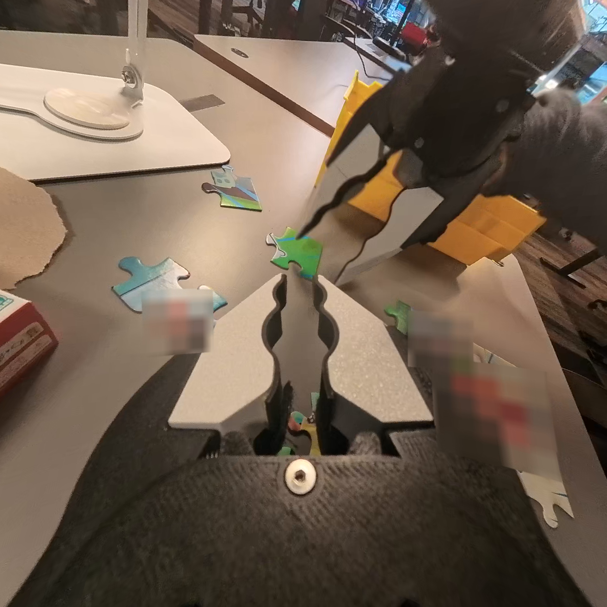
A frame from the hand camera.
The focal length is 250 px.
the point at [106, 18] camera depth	160.8 cm.
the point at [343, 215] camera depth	33.2 cm.
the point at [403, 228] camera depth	18.2 cm.
